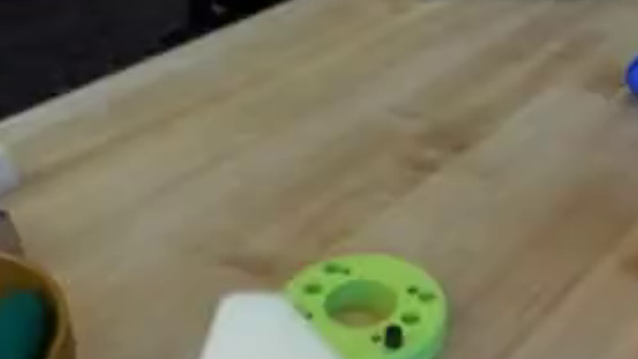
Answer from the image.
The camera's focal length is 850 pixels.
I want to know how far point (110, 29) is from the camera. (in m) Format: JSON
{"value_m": 2.914}

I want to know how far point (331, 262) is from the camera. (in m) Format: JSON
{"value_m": 0.472}

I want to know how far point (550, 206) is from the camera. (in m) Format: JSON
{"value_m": 0.534}

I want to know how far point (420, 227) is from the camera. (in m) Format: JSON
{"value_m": 0.527}

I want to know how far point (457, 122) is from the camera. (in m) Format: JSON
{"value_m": 0.636}

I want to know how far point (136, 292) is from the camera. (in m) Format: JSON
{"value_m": 0.500}

